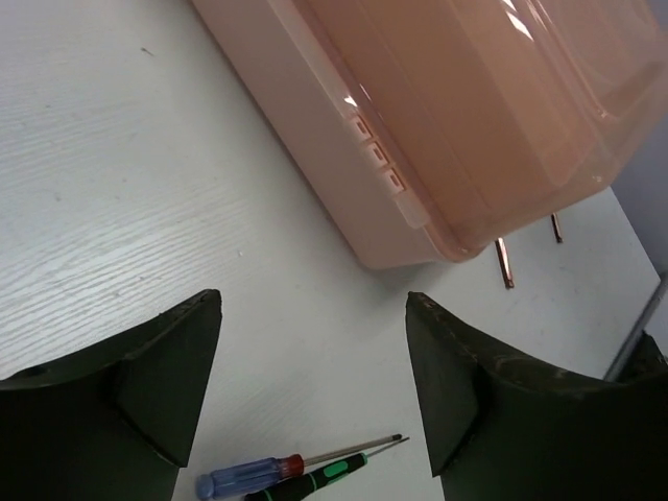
Would the gripper have to move left or right to meet the blue-and-red screwdriver @ (252, 477)? -> left
Work out how far the green screwdriver @ (307, 482) is from the camera's viewpoint. I need it in inches. Number only. -> 11.3
Where does the green screwdriver @ (307, 482) sit laterally compared with the fingertips? I need it in inches. Number only. Use signs: + is right. -> -0.3
